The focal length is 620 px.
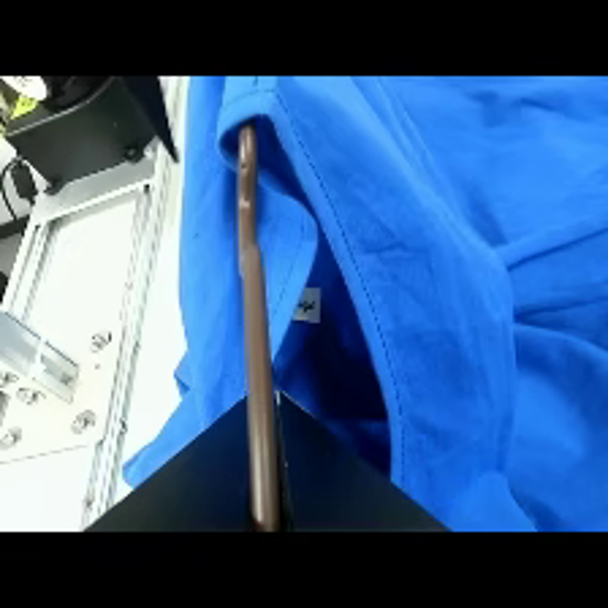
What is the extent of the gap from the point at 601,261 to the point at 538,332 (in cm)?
5.3

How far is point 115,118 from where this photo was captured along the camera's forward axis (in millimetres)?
621

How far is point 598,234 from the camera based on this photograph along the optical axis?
1.100ft

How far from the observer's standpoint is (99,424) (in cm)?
46.3

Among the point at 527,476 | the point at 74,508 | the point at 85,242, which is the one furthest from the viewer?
the point at 85,242

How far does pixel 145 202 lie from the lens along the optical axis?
605mm

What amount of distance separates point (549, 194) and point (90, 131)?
1.444ft

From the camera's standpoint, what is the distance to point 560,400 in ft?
0.99

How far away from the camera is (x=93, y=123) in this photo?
0.62 metres

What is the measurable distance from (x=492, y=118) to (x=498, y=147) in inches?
1.25

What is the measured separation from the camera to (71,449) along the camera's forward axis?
46.4 centimetres

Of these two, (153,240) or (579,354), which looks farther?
(153,240)

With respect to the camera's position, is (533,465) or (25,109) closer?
(533,465)

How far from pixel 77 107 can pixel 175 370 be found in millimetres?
312

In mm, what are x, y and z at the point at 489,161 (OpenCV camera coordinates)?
(155, -121, 428)

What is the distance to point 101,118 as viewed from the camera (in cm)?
61.7

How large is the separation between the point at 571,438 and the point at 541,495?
0.104 feet

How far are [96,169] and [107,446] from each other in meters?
0.34

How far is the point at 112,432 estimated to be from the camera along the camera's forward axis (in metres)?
0.45

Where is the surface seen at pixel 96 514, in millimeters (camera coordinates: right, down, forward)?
(-113, 120, 421)

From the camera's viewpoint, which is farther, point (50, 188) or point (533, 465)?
point (50, 188)

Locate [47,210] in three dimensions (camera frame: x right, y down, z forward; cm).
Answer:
(-23.3, -13.7, 67.1)

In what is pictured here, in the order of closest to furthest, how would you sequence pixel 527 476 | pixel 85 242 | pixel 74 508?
pixel 527 476 < pixel 74 508 < pixel 85 242
